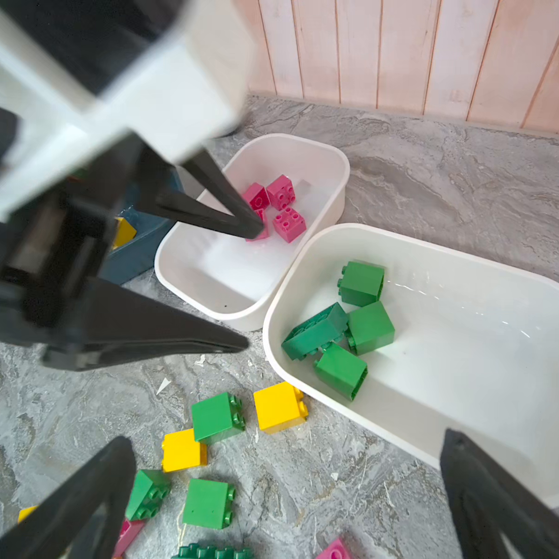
After applying np.flipud to the image, which would appear lower, the yellow cube located at (281, 408) or the pink cube located at (290, 226)?

the pink cube

Which side should I shove the white plastic tub located at (492, 365) from, left or right, so it slides out of the frame across the more distant side edge?

right

